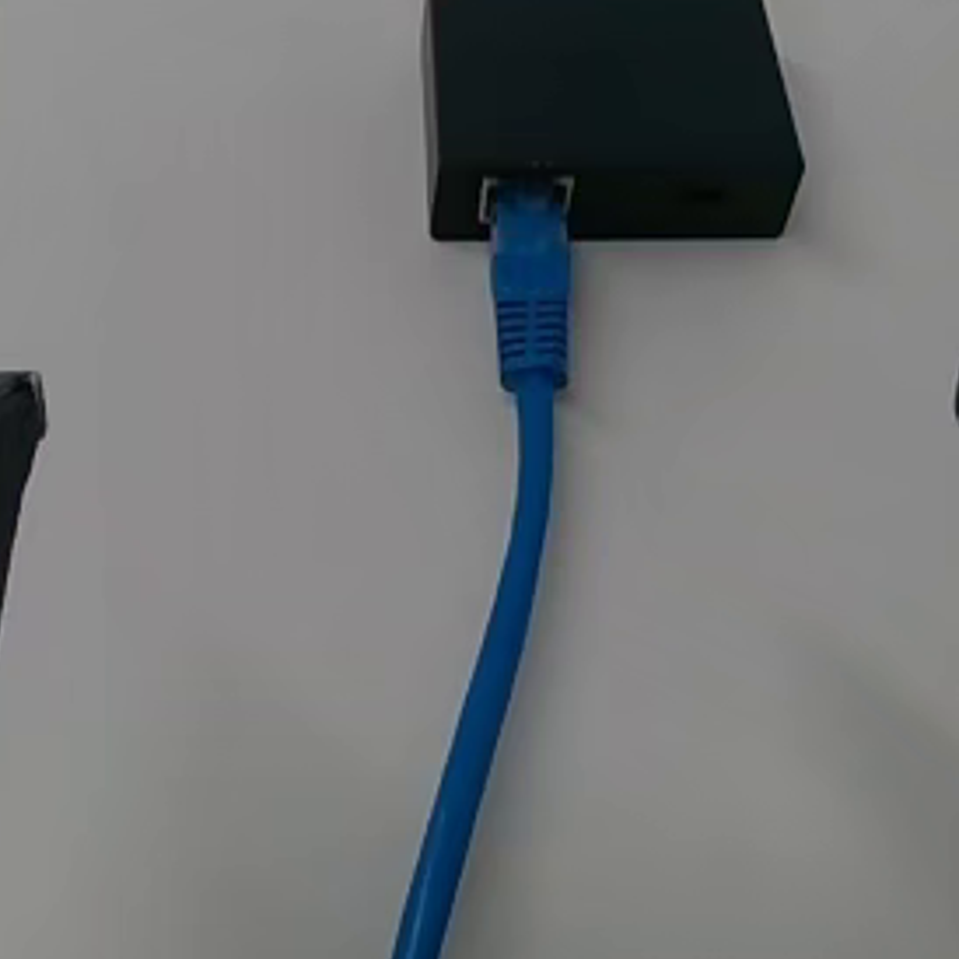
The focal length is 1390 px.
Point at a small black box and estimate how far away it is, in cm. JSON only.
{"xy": [614, 78], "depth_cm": 21.0}
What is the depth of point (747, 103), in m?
0.207
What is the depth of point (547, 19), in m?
0.217
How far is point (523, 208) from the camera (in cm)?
20.2
